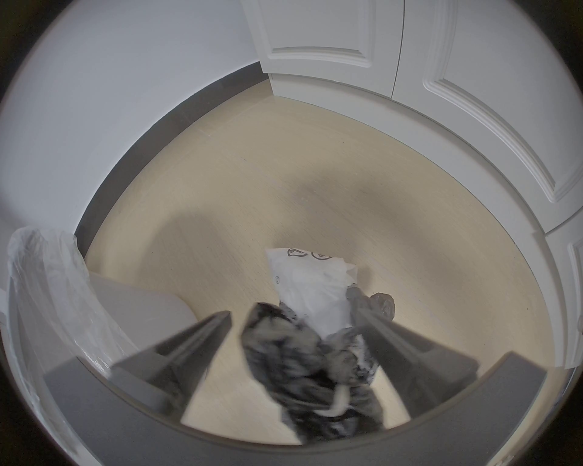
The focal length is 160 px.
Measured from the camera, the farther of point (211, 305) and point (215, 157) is point (215, 157).
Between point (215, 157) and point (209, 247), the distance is 9.2 inches.
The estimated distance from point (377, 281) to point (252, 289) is 6.8 inches.
